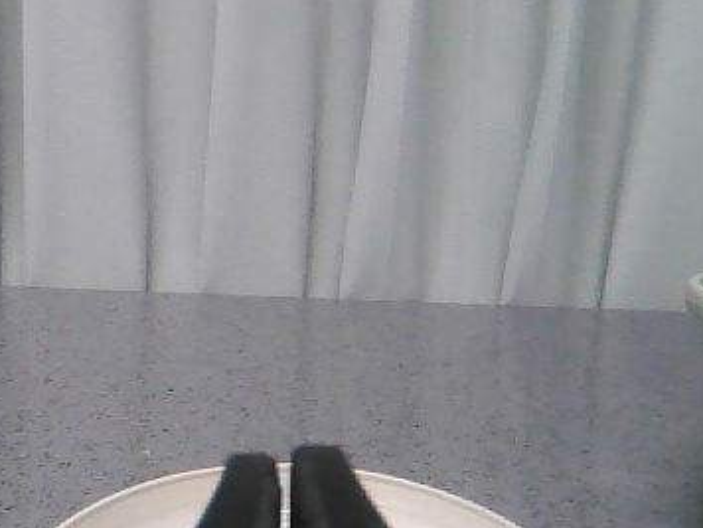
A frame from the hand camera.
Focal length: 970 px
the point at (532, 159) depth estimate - 77.3 centimeters.
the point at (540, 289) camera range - 80.6 centimeters.
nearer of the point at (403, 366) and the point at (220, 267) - The point at (403, 366).
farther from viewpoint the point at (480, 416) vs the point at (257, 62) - The point at (257, 62).
